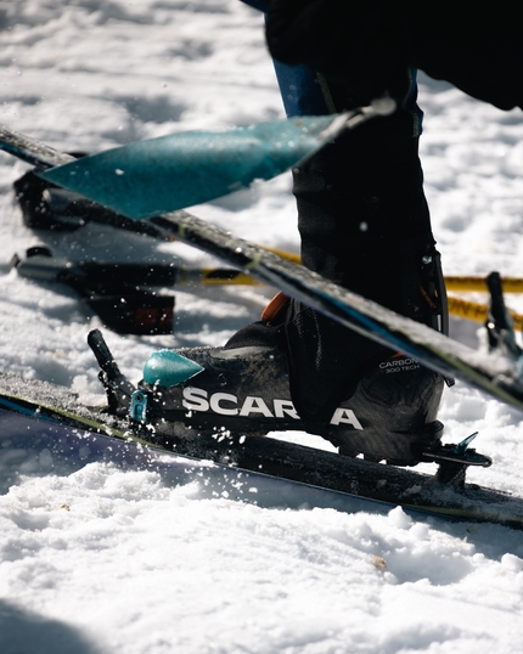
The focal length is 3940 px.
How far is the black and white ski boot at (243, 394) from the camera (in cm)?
352.3
